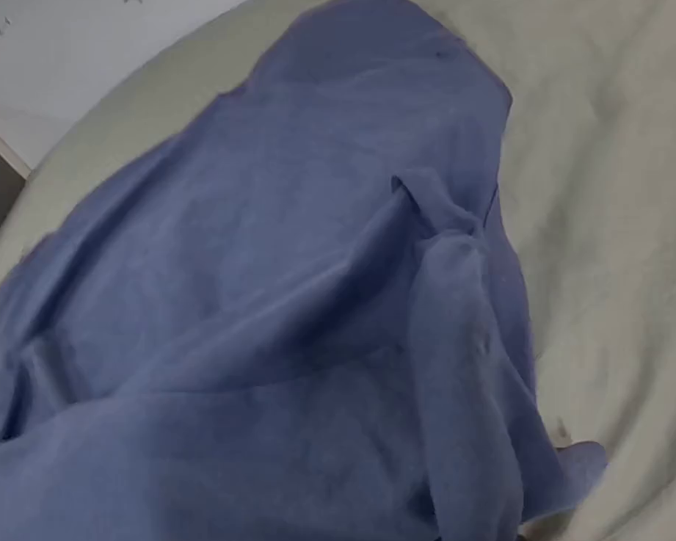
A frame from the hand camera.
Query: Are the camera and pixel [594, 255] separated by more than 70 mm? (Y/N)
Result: Y
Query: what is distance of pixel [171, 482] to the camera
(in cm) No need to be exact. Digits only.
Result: 16
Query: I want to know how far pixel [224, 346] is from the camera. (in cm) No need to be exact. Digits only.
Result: 19
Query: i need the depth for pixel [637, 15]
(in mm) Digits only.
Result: 237
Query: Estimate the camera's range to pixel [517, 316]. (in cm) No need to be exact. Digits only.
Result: 13
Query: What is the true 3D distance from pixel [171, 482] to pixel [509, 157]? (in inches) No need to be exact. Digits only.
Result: 8
